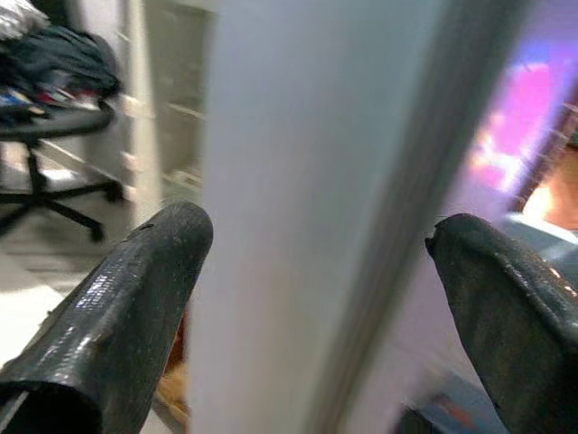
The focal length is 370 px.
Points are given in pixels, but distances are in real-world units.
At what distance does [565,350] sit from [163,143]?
86.7 centimetres

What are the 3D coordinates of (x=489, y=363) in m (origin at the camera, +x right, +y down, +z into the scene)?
(0.041, 0.030, 0.074)

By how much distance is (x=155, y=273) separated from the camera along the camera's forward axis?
6.8 centimetres

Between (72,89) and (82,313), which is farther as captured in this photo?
(72,89)

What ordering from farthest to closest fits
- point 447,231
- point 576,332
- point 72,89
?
point 72,89
point 447,231
point 576,332

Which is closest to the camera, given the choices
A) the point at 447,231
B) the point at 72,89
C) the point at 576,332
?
the point at 576,332

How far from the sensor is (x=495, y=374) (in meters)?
0.07

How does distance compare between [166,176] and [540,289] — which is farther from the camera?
[166,176]

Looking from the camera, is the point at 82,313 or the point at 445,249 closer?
the point at 82,313

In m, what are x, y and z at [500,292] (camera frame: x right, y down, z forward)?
(0.041, 0.015, 0.070)

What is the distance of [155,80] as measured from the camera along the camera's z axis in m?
0.77

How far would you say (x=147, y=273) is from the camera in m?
0.07

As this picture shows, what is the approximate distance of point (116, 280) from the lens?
0.06 m

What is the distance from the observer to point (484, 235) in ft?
0.26

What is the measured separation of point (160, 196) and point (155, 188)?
0.03 meters

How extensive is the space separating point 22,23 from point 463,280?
54.19 inches

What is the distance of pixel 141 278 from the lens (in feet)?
0.21

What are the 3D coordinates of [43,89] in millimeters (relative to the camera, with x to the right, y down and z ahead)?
(-709, -360, 1044)

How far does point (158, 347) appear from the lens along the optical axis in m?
0.07

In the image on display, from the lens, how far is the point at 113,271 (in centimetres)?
6.3

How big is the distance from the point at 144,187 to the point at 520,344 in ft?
2.83

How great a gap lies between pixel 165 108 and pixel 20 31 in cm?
61.8
